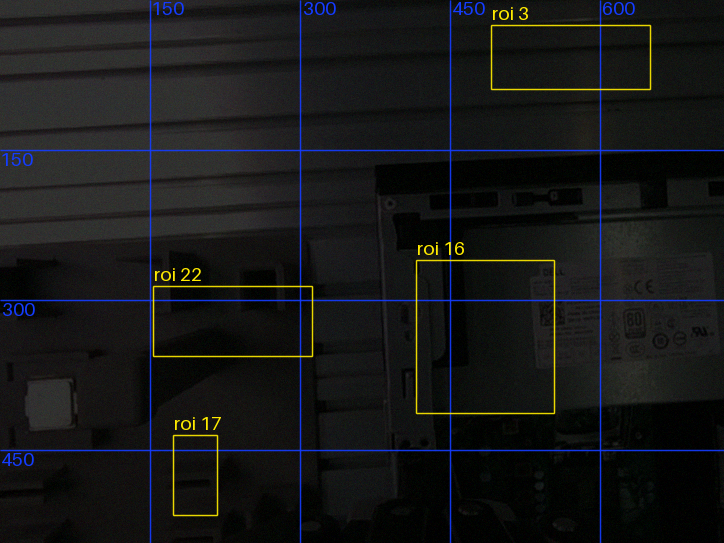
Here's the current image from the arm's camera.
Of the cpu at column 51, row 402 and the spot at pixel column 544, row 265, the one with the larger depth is the cpu at column 51, row 402.
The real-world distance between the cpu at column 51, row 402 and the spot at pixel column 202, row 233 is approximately six inches.
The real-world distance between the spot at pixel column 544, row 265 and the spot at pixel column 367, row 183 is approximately seven inches.
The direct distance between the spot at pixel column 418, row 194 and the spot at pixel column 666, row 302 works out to four inches.
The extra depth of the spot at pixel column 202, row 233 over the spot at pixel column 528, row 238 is seven inches.
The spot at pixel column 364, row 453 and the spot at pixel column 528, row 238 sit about nine inches from each other.
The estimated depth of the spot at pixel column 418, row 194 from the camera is eight inches.
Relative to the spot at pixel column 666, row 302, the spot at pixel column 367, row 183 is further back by six inches.
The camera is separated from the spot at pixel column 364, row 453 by fifteen inches.
